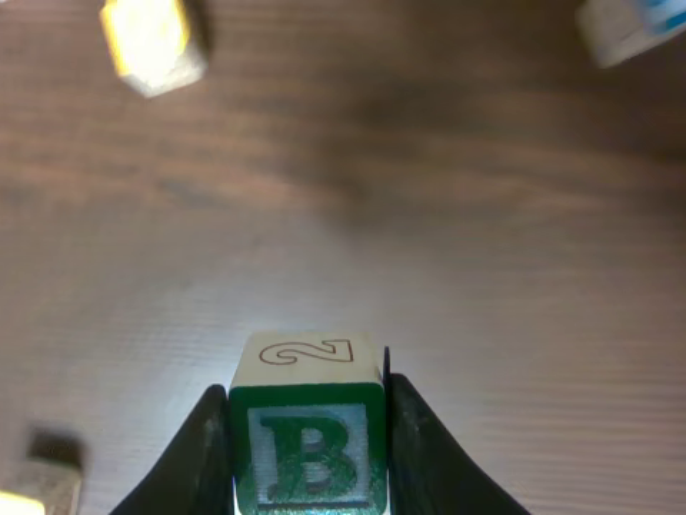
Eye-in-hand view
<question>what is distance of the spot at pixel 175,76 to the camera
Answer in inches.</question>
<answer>7.8 in</answer>
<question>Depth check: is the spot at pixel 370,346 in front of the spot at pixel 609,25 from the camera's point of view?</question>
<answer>Yes</answer>
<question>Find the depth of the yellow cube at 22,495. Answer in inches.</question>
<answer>7.3 in</answer>
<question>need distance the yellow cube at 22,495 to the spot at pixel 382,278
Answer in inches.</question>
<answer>7.2 in</answer>
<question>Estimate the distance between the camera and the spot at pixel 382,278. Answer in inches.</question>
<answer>8.4 in</answer>
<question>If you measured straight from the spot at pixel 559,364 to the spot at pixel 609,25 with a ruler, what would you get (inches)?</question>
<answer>5.6 in</answer>
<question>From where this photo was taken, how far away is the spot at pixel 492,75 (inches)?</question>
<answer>8.4 in</answer>
